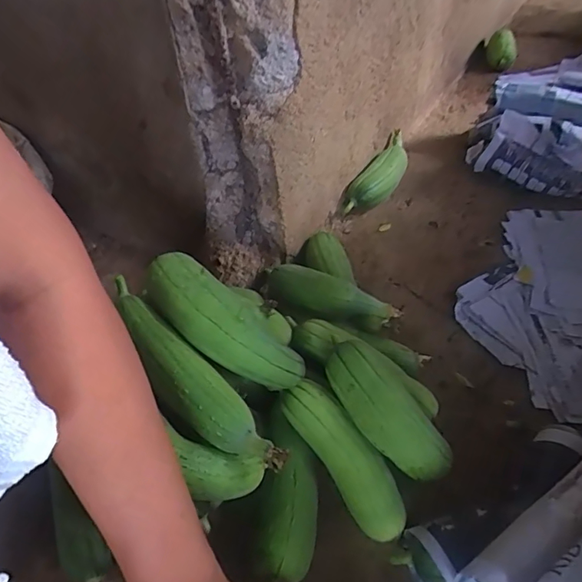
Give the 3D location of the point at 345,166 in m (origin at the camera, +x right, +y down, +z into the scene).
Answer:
(0.087, -0.197, 0.754)

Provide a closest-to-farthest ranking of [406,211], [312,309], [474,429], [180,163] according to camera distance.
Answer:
[474,429] < [312,309] < [180,163] < [406,211]

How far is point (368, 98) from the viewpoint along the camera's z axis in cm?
76.1

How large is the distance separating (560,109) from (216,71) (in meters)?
0.65

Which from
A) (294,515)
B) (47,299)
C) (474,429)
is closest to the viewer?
(47,299)

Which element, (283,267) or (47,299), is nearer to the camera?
(47,299)

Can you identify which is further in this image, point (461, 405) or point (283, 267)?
point (283, 267)

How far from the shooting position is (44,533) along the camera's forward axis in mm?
455

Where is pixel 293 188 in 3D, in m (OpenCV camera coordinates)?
(0.003, -0.133, 0.617)

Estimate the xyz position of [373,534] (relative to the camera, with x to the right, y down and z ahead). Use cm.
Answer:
(7.2, 21.4, 41.9)

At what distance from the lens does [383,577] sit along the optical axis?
41.0 cm

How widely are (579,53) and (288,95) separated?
1087 millimetres

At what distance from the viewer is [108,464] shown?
293mm

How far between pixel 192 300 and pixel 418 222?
48.1 centimetres

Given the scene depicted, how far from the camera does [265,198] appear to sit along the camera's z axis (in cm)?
60.6

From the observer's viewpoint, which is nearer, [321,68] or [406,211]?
[321,68]

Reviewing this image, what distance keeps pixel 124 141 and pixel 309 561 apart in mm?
562

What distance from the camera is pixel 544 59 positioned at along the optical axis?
1312 millimetres

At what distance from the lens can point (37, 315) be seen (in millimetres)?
260

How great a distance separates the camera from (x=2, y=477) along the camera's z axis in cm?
24.0

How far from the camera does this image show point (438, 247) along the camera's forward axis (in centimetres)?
73.0

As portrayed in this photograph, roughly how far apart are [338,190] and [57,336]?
0.56 meters

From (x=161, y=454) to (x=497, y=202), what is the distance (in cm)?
70.5
